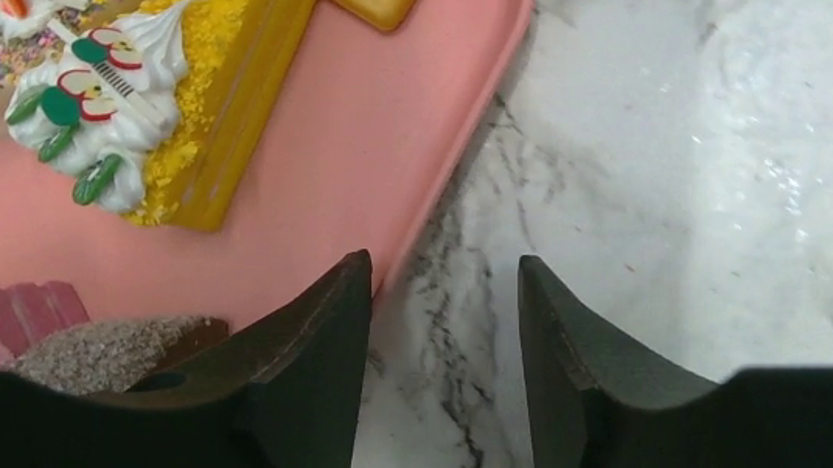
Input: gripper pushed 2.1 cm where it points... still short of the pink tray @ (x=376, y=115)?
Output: yes
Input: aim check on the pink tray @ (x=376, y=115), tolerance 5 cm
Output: yes
